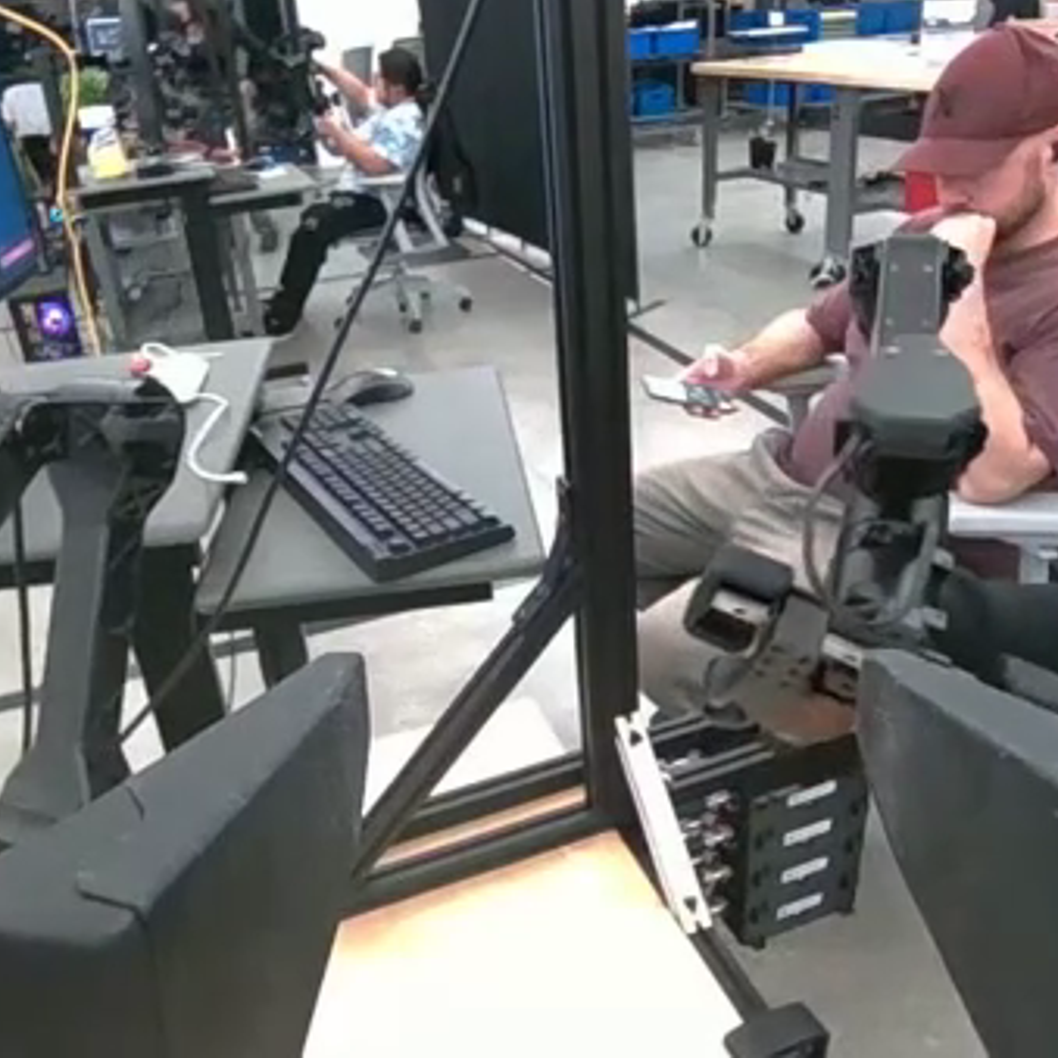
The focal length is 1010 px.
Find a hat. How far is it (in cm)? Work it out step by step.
Position in the image: (1009, 85)
Edges: (953, 62), (1009, 152)
Apparent size = √((1009 − 953)² + (152 − 62)²) = 106 px
True size ≈ 13.6 cm
Depth = focal length × true size ÷ apparent size = 1010 × 13.6 ÷ 106 = 129.6 cm
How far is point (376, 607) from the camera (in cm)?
101.4
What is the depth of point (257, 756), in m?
0.080
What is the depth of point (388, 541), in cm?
101.3
